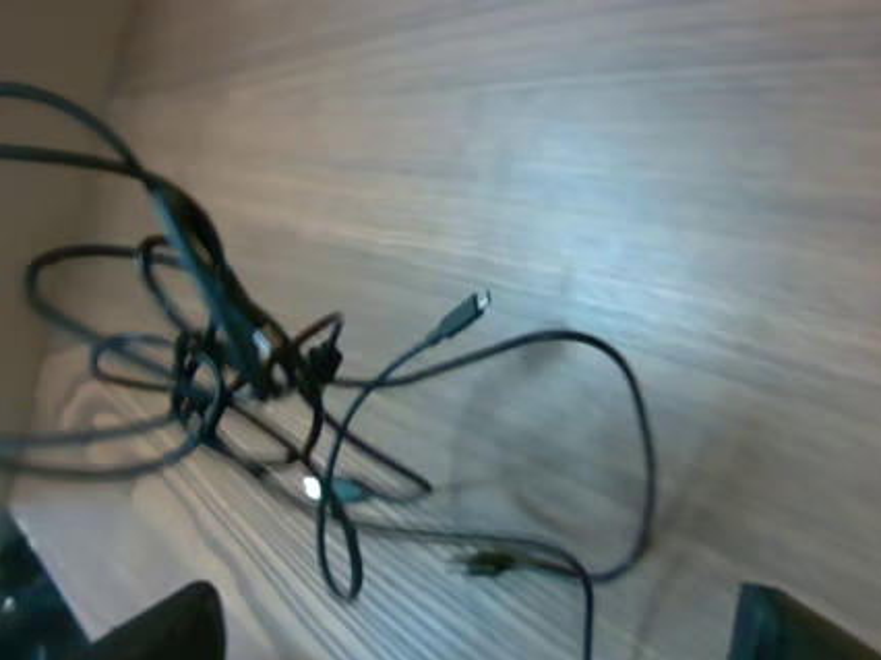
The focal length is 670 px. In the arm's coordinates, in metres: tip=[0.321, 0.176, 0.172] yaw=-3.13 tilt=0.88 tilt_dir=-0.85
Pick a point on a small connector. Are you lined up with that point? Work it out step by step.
Small connector: pixel (468, 311)
Spot straight below the gripper: (812, 551)
Offset right in the picture ≈ -0.157 m
Offset up in the picture ≈ 0.114 m
Picture right, in the arm's axes = (cos(yaw), sin(yaw)) = (cos(-3.13), sin(-3.13)) = (-1.000, -0.012)
Picture up, in the arm's axes = (-sin(yaw), cos(yaw)) = (0.012, -1.000)
Move = offset right × picture right + offset up × picture up = -0.157 × (-1.000, -0.012) + 0.114 × (0.012, -1.000) = (0.158, -0.112) m
New position = tip + move = (0.321, 0.176) + (0.158, -0.112) = (0.479, 0.064) m
Length of the move = √(0.158² + (-0.112)²) = 0.194 m
Lined up (within 0.02 m)? 0.194 ≥ 0.02, so no
